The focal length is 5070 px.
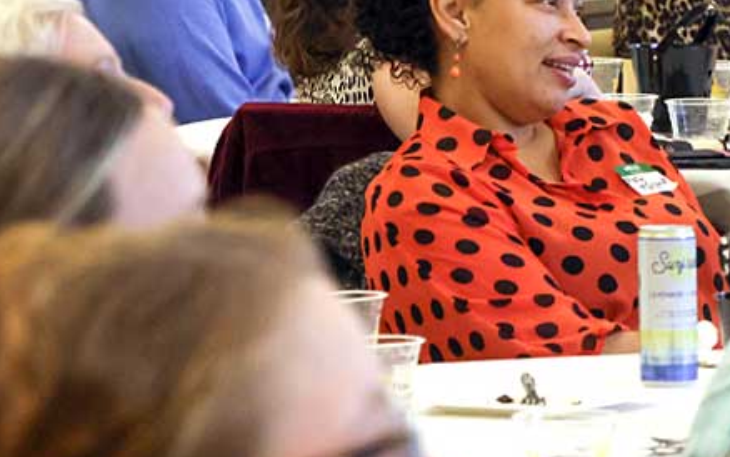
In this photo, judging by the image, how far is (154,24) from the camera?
10.5 metres

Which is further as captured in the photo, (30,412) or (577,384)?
(577,384)

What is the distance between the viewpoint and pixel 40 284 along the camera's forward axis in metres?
2.27

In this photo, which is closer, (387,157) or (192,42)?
(387,157)

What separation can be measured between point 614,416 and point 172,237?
3.37 m

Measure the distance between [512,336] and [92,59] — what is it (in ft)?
6.55

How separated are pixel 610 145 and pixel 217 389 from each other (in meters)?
5.04

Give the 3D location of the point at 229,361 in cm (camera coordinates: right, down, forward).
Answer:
(-6, 6, 222)

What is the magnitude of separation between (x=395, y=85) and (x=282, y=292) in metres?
5.38

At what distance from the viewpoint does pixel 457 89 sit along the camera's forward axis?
23.5 ft

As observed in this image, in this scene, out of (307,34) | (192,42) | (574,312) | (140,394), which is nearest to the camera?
(140,394)

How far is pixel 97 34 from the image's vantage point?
477cm

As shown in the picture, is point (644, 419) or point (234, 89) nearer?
point (644, 419)

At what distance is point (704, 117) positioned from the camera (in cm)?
953

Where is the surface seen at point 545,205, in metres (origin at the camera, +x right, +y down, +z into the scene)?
(0.25, -0.03, 6.98)

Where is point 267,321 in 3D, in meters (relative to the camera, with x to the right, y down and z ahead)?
(-0.04, 0.04, 2.26)

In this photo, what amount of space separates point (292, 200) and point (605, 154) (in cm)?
77

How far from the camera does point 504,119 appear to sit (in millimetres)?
7121

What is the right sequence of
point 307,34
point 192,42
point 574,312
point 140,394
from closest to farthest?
point 140,394, point 574,312, point 307,34, point 192,42

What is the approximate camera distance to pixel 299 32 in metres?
8.82

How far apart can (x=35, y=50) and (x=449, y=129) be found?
94.3 inches

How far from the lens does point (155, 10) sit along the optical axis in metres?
10.5

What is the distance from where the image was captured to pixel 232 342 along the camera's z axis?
2.23m
